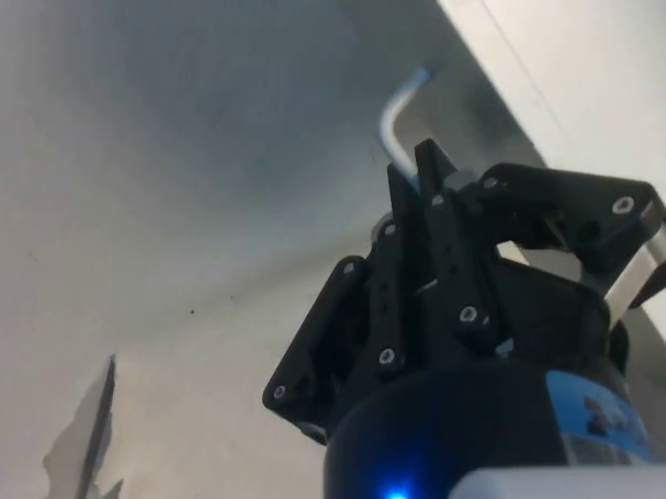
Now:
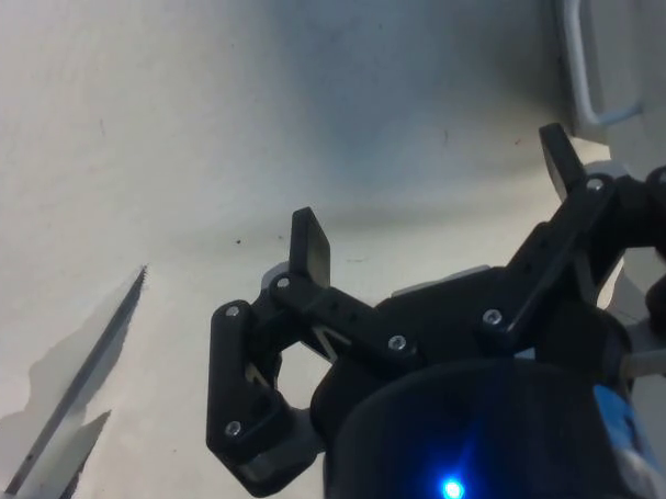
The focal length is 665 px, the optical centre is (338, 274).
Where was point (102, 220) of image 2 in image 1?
[60, 330]
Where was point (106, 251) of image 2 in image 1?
[73, 353]
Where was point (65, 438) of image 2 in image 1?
out of view
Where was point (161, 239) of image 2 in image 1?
[119, 330]
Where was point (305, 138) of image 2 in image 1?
[224, 205]
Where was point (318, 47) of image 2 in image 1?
[208, 122]
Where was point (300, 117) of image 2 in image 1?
[212, 189]
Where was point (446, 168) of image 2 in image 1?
[381, 187]
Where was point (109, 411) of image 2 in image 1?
[121, 480]
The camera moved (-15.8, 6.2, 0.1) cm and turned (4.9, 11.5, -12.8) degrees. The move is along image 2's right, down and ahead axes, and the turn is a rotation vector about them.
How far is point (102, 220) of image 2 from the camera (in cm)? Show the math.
Same point in image 1: (60, 330)
Lens distortion: small
With the camera's turn undone = (60, 330) rotated by (-4.9, -11.5, 12.8) degrees = (-129, 310)
Disparity in x = -129 − 102 = -231 px
Pixels from centre = -129 − 338 = -467 px
Depth = (focal length × move right − pixels from centre × move ahead) ÷ disparity = (665 × (-15.8) − (-467) × 0.1) ÷ (-231) = (-10507 − (-46.7)) ÷ (-231) = -10460.3 ÷ (-231) = 45.3 cm
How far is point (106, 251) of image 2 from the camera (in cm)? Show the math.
Same point in image 1: (73, 353)
Lens distortion: small
With the camera's turn undone = (73, 353) rotated by (-4.9, -11.5, 12.8) degrees = (-120, 339)
Disparity in x = -120 − 106 = -226 px
Pixels from centre = -120 − 338 = -458 px
Depth = (focal length × move right − pixels from centre × move ahead) ÷ disparity = (665 × (-15.8) − (-458) × 0.1) ÷ (-226) = (-10507 − (-45.8)) ÷ (-226) = -10461.2 ÷ (-226) = 46.3 cm
